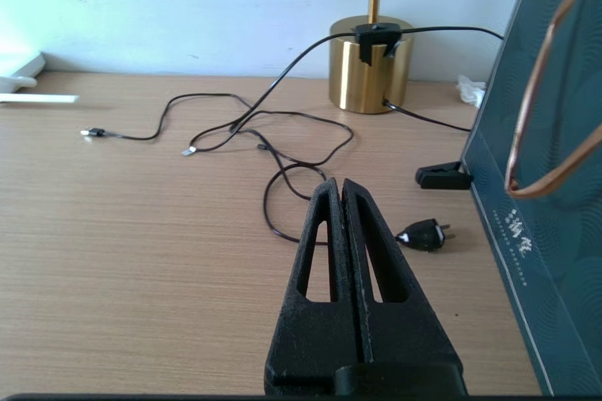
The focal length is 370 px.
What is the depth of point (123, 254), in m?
0.366
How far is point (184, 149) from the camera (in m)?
0.492
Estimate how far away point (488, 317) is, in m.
0.321
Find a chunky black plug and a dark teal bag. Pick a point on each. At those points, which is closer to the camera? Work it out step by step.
Chunky black plug: pixel (425, 234), depth ≈ 35.8 cm
Dark teal bag: pixel (577, 224), depth ≈ 24.9 cm
Depths: 24.9 < 35.8
Answer: dark teal bag
